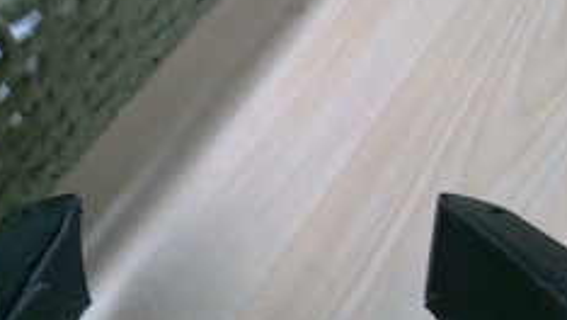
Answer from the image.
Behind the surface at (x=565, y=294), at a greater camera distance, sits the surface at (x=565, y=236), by 10 centimetres.
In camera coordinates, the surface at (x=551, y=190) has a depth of 18 centimetres.
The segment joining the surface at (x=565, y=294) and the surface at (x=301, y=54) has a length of 12 centimetres.
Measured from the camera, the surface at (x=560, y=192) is 18 centimetres away.
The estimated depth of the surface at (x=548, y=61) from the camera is 20 centimetres.
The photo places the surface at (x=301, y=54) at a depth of 18 centimetres.
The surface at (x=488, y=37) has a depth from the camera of 19 centimetres.
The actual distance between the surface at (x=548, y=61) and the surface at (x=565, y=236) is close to 6 centimetres.
